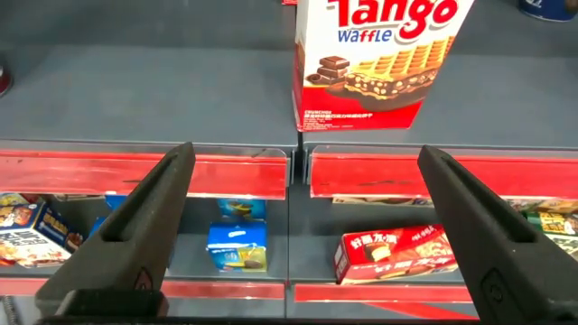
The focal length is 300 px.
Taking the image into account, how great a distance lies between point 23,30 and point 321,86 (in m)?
0.374

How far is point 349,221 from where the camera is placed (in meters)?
0.644

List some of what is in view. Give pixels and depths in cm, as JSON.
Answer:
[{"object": "red shelf edge strip", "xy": [226, 171], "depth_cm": 24.6}, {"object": "blue packet", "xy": [239, 246], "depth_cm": 48.2}, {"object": "red carton", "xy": [393, 255], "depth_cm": 49.6}]

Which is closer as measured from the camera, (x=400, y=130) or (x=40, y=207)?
(x=400, y=130)

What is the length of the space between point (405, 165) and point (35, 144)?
12.00 inches

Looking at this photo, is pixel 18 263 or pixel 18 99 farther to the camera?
pixel 18 263

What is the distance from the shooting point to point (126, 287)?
67mm

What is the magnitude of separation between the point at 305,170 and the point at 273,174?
0.028 m

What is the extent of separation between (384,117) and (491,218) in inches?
6.52

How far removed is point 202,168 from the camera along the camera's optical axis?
0.804ft

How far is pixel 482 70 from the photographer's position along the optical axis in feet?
1.005

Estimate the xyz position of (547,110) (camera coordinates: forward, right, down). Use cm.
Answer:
(27.2, 24.3, -4.7)

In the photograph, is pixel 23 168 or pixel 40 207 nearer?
pixel 23 168

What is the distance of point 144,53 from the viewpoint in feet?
1.053

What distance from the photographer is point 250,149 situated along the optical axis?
0.801ft

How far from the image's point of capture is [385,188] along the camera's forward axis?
25.2 centimetres

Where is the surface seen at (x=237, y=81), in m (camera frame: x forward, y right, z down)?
(0.294, -0.049, -0.079)

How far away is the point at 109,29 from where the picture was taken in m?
0.350
